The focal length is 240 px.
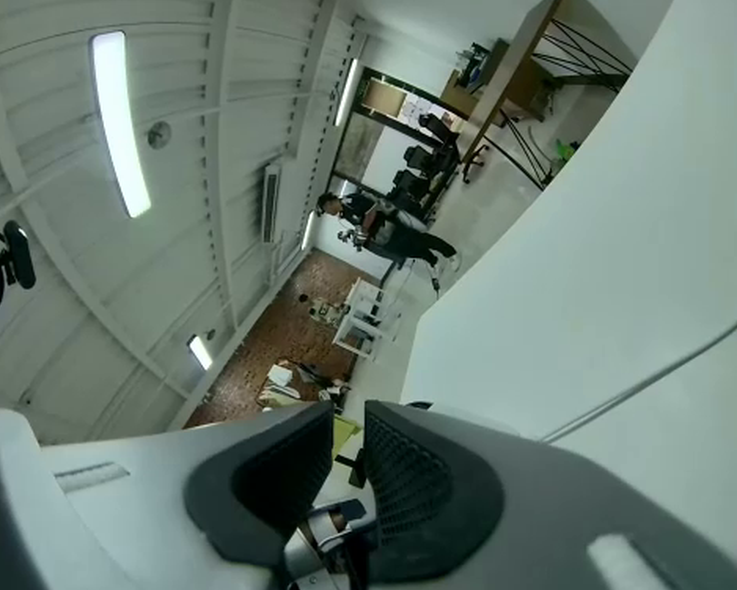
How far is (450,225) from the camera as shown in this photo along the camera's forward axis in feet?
10.882

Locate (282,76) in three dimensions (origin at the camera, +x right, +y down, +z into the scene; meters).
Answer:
(-1.062, -2.790, 2.265)

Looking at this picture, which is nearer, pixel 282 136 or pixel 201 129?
pixel 201 129

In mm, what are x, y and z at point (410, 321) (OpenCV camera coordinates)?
(549, 346, 3064)

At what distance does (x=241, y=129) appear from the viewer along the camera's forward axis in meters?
2.243

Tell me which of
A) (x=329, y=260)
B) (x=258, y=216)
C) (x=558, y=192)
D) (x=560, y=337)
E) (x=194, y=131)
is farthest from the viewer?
(x=329, y=260)

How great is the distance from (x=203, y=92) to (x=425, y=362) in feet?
8.800

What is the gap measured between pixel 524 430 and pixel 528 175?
5.215 feet

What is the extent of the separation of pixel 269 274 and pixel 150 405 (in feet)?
10.511

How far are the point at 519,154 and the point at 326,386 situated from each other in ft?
15.003

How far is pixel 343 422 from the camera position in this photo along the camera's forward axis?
1988 mm

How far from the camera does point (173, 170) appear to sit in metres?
1.663

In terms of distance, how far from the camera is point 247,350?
4331 millimetres

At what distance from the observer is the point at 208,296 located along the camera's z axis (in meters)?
3.332

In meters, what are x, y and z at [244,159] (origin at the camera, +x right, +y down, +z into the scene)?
(-1.600, -1.764, 2.616)

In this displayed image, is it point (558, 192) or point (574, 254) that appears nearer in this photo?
point (574, 254)

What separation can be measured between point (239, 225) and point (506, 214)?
3.546 m

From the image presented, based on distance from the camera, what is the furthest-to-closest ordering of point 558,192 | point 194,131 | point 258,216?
point 258,216, point 194,131, point 558,192

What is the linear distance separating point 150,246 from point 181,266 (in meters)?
0.660

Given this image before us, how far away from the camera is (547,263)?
0.247 m

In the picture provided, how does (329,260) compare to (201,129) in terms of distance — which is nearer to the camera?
(201,129)

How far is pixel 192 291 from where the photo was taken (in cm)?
289.8

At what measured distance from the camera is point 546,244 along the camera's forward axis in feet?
0.855
